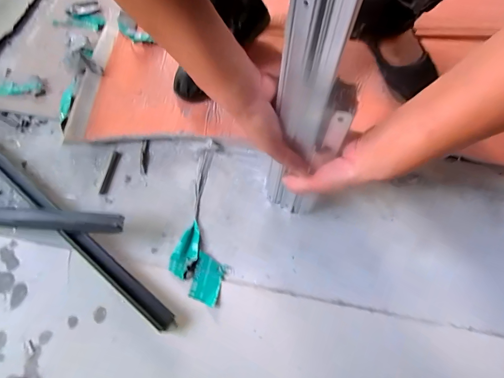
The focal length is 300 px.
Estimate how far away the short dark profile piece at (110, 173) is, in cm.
50.8
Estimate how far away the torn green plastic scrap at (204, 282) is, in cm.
42.9
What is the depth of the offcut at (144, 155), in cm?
52.1
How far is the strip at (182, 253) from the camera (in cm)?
44.7
